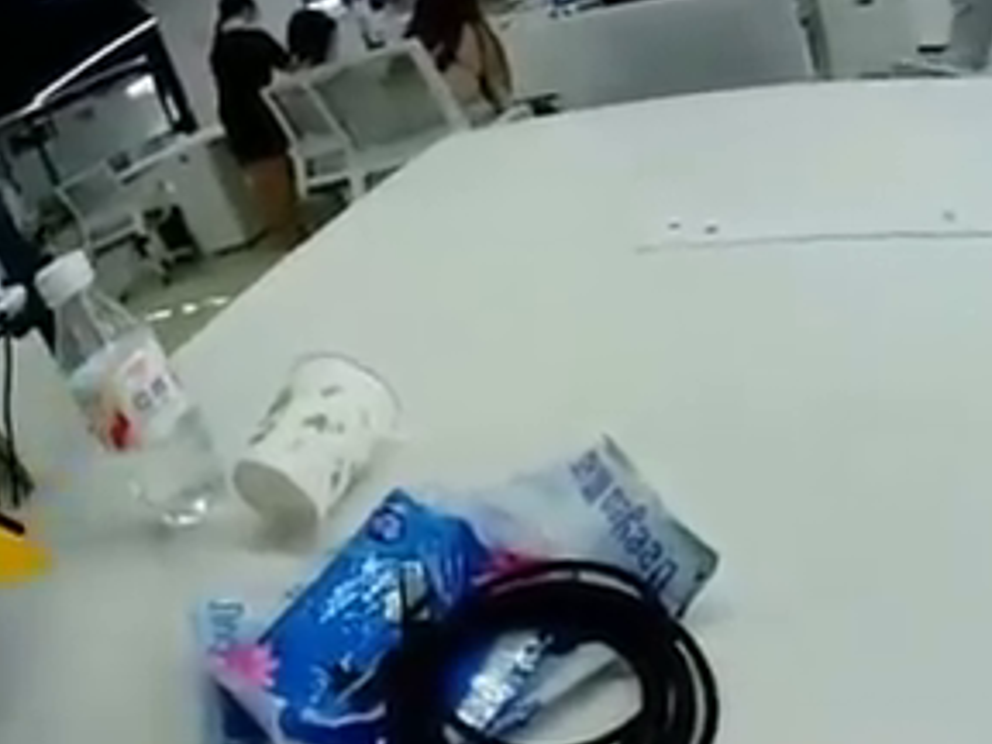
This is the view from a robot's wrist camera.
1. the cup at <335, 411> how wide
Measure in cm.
It measures about 5.9 centimetres.
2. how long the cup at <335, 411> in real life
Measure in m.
It measures roughly 0.097 metres.
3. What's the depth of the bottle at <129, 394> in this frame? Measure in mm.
I'd say 379 millimetres.
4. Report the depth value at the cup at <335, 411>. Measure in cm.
That's 38.1 centimetres.
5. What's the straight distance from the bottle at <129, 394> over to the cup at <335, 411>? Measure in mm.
I'd say 120 millimetres.
